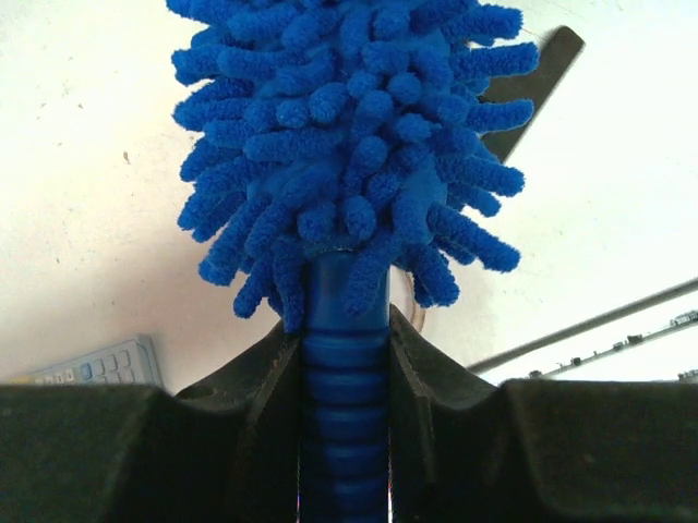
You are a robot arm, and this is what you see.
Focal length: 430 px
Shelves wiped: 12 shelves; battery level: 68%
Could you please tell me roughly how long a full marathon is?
A full marathon is about 42.2 kilometres long.
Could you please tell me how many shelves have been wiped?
12 shelves
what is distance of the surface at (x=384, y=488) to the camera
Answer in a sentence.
In camera coordinates, the surface at (x=384, y=488) has a depth of 0.114 metres.
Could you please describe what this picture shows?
A dark gripper holds the ribbed handle of a fluffy blue duster above a white surface, with part of a grey keypad, a dark flat object and a long thin strip nearby.
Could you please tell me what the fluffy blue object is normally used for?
Dusting or cleaning surfaces
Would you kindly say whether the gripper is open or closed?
Closed around a handle
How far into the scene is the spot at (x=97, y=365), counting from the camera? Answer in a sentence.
Relative to the camera, the spot at (x=97, y=365) sits at a depth of 0.298 metres.
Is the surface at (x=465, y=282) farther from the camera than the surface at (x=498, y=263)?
yes
